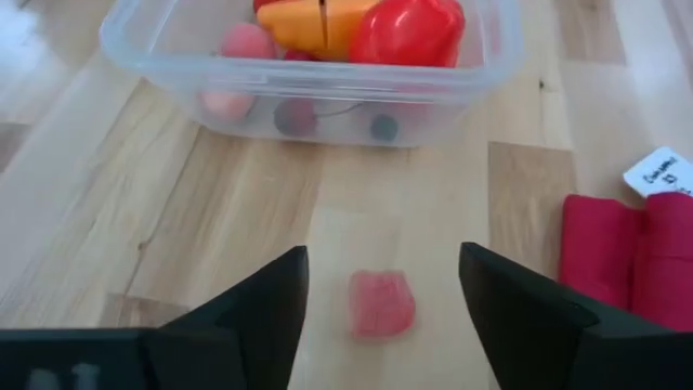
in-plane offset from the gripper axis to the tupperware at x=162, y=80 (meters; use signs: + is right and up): [-0.085, 0.052]
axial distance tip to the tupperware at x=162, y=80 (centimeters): 5.1
